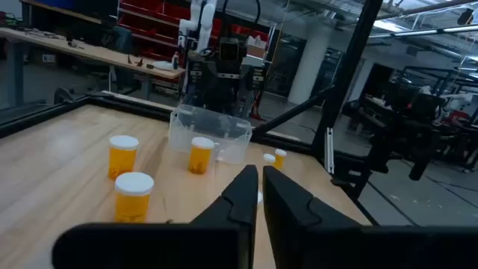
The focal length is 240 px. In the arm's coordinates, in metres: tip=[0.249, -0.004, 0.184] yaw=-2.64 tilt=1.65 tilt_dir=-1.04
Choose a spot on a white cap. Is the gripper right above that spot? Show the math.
White cap: pixel (135, 183)
Spot straight below the gripper: below the image
Gap right in the image ≈ -0.113 m
Gap up in the image ≈ 0.167 m
Image right, in the arm's axes = (cos(yaw), sin(yaw)) = (cos(-2.64), sin(-2.64)) = (-0.877, -0.481)
Image up, in the arm's axes = (-sin(yaw), cos(yaw)) = (0.481, -0.877)
Move = gap right * image right + gap up * image up = -0.113 * (-0.877, -0.481) + 0.167 * (0.481, -0.877) = (0.179, -0.092) m
New position = tip + move = (0.249, -0.004) + (0.179, -0.092) = (0.428, -0.096) m
Length of the move = sqrt(0.179^2 + (-0.092)^2) = 0.201 m
Lined up (within 0.02 m)? 0.201 >= 0.02, so no
